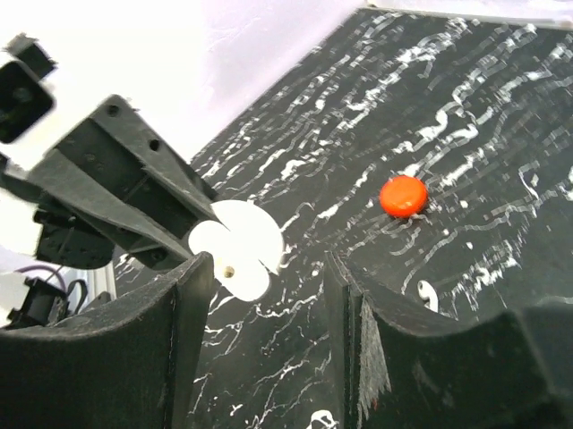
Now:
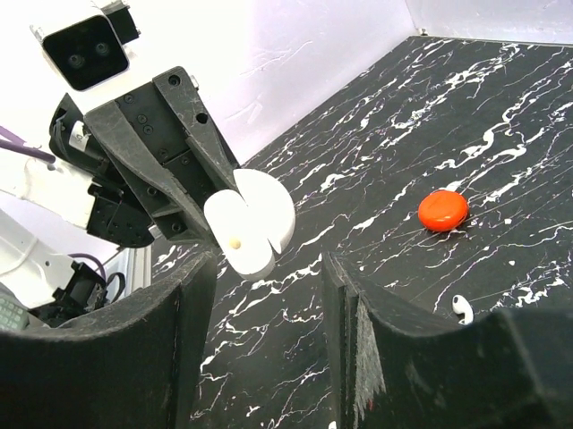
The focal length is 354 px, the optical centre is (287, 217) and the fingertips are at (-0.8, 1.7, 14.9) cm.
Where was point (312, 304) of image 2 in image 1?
[284, 297]
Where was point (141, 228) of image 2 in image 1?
[97, 251]
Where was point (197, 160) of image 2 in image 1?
[161, 186]
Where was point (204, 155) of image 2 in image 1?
[170, 185]
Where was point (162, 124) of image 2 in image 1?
[112, 157]
